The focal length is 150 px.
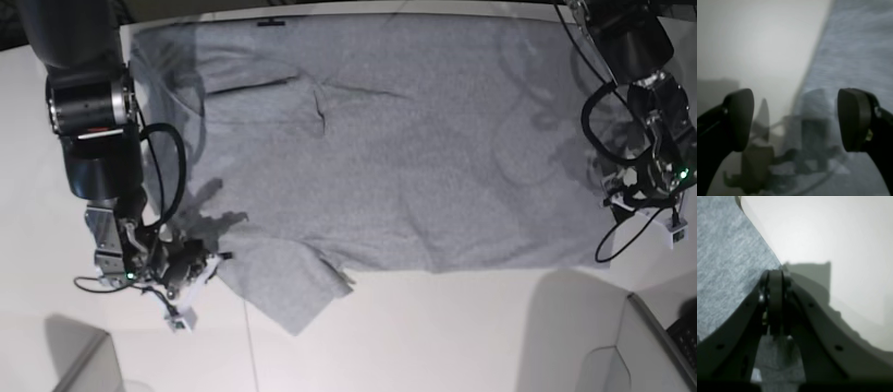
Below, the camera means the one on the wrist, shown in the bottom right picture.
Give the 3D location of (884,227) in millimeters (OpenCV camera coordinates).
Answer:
(62, -47, 112)

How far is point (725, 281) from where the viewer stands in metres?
0.12

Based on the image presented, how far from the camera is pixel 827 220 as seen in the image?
0.11 m

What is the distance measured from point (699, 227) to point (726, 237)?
23mm

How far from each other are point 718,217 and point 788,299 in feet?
0.28

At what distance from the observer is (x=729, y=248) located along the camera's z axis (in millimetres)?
112

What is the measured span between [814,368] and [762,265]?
80 millimetres

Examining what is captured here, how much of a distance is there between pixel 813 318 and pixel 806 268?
0.06m

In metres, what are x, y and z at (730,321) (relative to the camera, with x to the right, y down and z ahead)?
(-0.030, 0.013, 0.067)

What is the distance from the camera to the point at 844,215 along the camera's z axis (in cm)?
11.0

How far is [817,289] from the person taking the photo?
12.1 centimetres

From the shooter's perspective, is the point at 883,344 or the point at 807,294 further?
the point at 883,344

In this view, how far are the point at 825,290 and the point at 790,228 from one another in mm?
55

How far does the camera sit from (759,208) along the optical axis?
0.11 metres

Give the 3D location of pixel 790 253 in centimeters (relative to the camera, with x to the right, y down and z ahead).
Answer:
(-0.4, -3.1, 11.5)

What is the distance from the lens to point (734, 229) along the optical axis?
109 millimetres

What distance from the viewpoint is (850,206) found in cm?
10.8

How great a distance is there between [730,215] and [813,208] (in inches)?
2.39

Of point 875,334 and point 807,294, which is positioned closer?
point 807,294

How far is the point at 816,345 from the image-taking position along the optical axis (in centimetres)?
6.5
